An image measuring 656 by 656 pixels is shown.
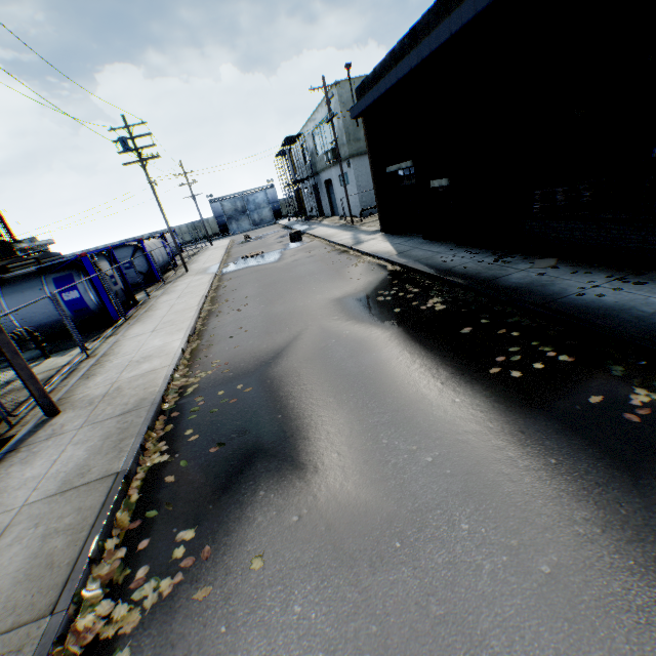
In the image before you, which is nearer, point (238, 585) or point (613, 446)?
point (238, 585)

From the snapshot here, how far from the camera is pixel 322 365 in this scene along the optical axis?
6758mm

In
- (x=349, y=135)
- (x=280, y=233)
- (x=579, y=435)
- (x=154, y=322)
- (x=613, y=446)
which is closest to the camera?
(x=613, y=446)

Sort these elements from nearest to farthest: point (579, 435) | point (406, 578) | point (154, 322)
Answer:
point (406, 578) < point (579, 435) < point (154, 322)

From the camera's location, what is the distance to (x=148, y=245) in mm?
23094

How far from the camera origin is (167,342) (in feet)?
32.5

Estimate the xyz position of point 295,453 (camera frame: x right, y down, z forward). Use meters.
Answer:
(-0.45, 1.77, 4.62)

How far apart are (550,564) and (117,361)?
1045cm

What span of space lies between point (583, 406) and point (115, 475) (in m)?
6.50

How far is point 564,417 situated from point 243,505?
411cm

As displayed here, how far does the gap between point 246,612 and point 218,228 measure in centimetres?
6118

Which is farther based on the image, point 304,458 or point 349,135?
point 349,135

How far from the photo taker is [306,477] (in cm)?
418

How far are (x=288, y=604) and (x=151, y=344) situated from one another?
29.6 feet

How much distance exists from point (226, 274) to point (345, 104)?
1655cm

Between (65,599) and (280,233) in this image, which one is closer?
(65,599)

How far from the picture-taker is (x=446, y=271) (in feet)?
32.1

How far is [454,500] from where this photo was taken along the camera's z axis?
3430 mm

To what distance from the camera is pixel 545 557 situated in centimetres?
278

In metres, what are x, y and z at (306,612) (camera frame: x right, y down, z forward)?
(-0.18, 2.45, 2.83)

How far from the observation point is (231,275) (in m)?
19.4

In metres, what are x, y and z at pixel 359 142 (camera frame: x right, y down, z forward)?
(2.50, -14.79, 26.22)

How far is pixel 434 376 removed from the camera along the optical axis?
5.49 metres
